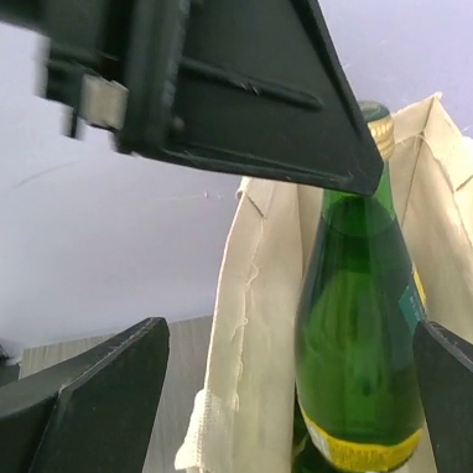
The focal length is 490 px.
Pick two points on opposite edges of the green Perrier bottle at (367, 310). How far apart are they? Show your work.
Physical size ≈ 5.2 cm
Opposite edges: (298, 309), (423, 311)
Size in pixels = √((423 - 298)² + (311 - 309)²) = 125 px
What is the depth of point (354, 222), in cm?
17.5
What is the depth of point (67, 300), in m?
0.59
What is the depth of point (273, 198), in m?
0.35
